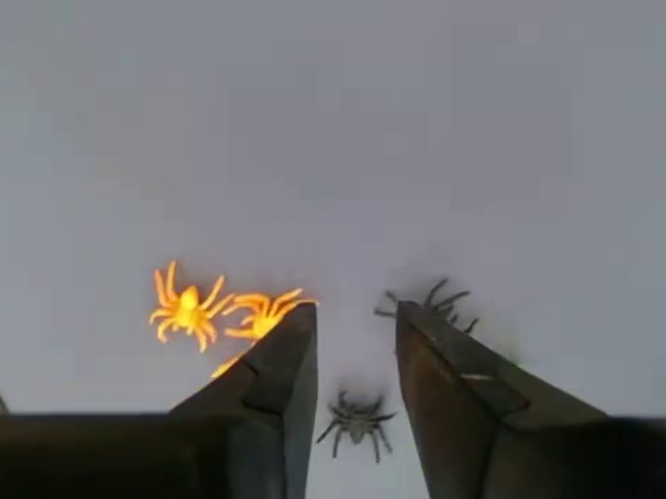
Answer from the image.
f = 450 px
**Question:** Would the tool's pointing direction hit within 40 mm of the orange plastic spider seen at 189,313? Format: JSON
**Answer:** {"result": false}

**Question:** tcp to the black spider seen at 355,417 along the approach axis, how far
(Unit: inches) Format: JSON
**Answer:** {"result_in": 1.9}

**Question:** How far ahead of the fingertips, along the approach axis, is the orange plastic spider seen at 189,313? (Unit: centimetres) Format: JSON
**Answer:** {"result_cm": 4.9}

